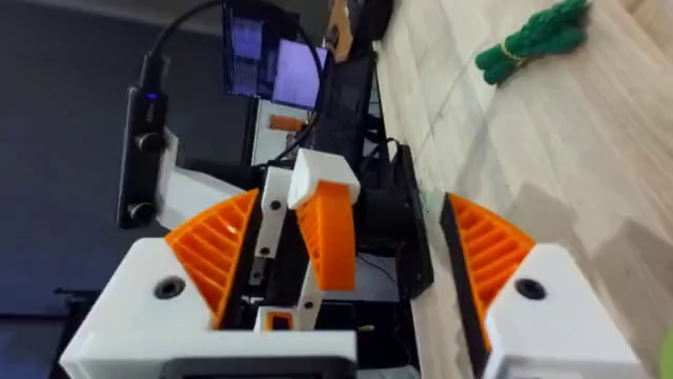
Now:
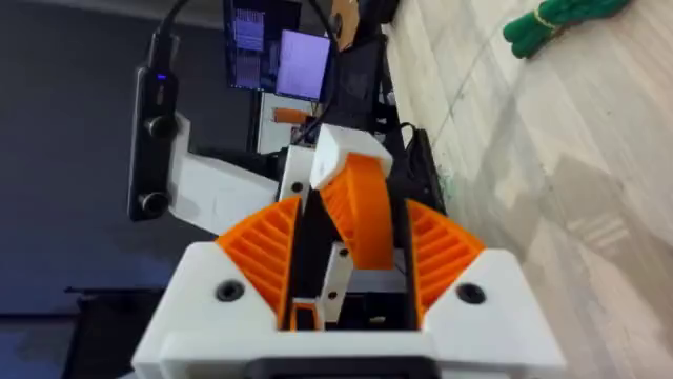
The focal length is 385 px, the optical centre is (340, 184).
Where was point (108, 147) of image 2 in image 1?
[104, 150]
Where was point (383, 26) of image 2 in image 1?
[374, 43]
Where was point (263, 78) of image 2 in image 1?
[260, 85]
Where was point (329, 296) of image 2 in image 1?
[305, 306]
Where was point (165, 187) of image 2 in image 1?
[153, 198]
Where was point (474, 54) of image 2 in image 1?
[454, 77]
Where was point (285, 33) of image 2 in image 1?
[282, 42]
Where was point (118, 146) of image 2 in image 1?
[113, 149]
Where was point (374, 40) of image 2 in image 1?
[366, 56]
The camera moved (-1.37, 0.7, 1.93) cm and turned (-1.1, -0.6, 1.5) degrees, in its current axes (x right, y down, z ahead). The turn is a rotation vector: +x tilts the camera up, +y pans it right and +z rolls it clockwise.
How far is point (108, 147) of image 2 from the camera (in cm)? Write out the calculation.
Match in image 1: (104, 150)
Lens distortion: small
Corrected for the turn = (104, 150) rotated by (1.1, 0.6, -1.5) degrees = (108, 149)
Parallax in y = 149 - 147 = 2 px, too small to triangulate
Depth ≈ 211.5 cm
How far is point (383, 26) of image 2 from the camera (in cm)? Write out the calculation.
Match in image 1: (374, 43)
Lens distortion: small
Corrected for the turn = (374, 43) rotated by (1.1, 0.6, -1.5) degrees = (374, 34)
Parallax in x = 374 - 383 = -9 px, too small to triangulate
Depth ≈ 73.9 cm
